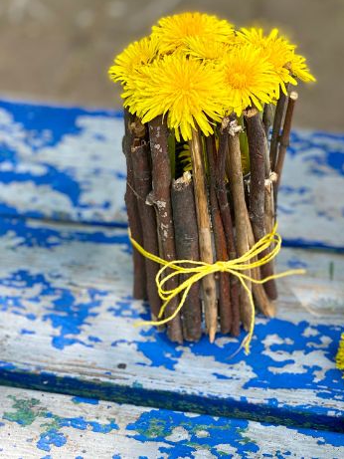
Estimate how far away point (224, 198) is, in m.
1.06
